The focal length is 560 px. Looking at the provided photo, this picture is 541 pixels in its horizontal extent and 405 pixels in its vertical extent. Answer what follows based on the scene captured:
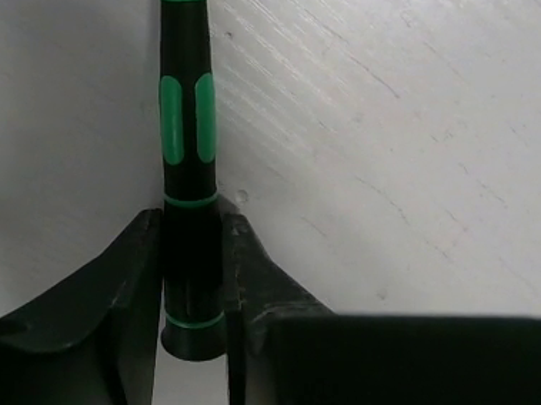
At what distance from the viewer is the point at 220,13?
0.123 metres

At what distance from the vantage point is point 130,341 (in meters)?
0.065

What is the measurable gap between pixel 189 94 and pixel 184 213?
0.030 metres

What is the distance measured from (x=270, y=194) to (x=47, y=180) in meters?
0.058

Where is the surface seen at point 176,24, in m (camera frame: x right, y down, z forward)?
(-0.020, -0.038, 0.118)

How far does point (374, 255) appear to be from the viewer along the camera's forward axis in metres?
0.163

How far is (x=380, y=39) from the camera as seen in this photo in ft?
0.428

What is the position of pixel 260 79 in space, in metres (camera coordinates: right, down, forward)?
(-0.002, -0.029, 0.132)

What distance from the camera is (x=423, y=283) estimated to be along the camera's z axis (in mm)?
169

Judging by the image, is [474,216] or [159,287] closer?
[159,287]

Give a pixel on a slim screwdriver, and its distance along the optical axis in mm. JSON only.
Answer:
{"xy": [186, 134], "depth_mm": 128}

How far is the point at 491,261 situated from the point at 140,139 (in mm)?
105

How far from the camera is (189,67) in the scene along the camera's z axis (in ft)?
0.400

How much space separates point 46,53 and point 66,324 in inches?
2.91

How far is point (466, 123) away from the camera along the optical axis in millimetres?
144

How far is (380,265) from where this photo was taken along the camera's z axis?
0.540 ft

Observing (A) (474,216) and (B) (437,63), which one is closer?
(B) (437,63)

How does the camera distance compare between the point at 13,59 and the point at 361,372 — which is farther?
the point at 13,59
